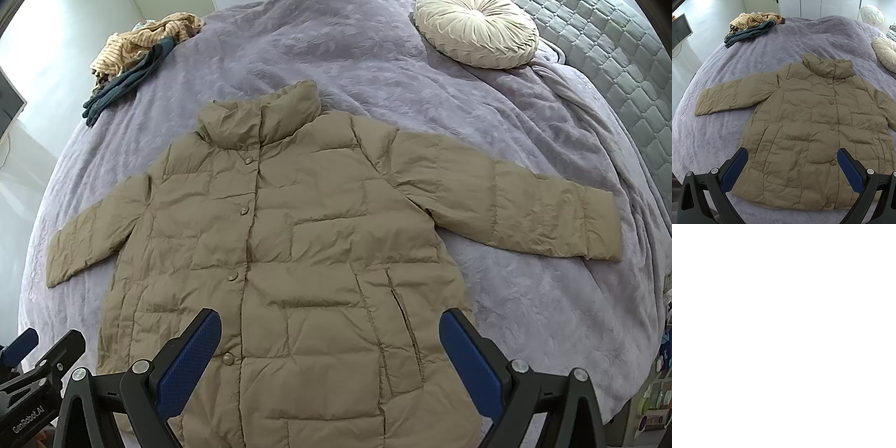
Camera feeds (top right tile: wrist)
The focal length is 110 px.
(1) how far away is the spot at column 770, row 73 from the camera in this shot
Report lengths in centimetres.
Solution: 40.4
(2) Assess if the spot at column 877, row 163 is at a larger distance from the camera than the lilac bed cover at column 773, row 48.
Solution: No
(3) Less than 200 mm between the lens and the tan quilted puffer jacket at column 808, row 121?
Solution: No
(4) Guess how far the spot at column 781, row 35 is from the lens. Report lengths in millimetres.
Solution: 646
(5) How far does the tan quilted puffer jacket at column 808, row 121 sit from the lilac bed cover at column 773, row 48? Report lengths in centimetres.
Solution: 51.8
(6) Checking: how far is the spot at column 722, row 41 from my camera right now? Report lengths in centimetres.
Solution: 121.6
